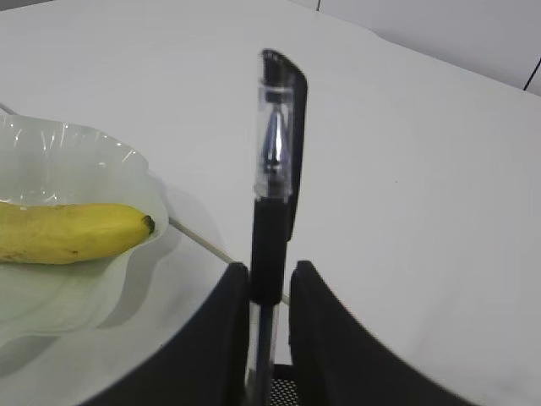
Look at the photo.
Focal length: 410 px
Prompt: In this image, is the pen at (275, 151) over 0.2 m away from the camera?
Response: no

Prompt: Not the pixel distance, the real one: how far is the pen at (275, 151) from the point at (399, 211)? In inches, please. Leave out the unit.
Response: 12.6

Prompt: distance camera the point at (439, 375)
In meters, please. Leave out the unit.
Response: 0.274

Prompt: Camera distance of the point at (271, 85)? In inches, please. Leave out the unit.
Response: 3.7

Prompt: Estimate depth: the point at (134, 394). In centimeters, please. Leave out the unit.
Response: 6.1

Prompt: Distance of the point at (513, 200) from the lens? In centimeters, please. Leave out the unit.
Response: 43.0

